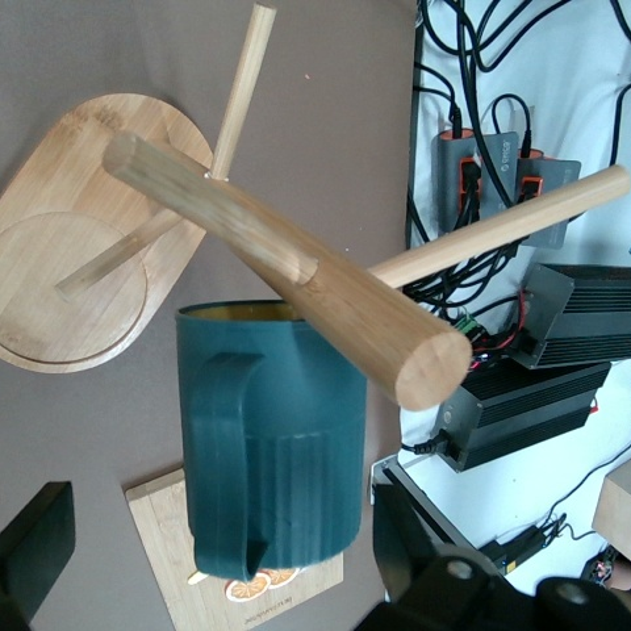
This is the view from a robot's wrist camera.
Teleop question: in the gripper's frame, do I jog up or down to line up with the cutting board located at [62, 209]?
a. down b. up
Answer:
b. up
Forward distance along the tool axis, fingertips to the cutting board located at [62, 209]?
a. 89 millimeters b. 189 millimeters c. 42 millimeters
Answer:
b. 189 millimeters
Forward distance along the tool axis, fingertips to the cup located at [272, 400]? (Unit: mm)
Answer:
12 millimeters
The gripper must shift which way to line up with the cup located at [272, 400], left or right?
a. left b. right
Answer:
b. right
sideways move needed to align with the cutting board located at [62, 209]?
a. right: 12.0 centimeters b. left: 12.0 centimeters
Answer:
b. left: 12.0 centimeters
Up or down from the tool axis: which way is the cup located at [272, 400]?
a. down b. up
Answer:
b. up
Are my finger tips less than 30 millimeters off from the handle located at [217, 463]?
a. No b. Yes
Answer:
b. Yes
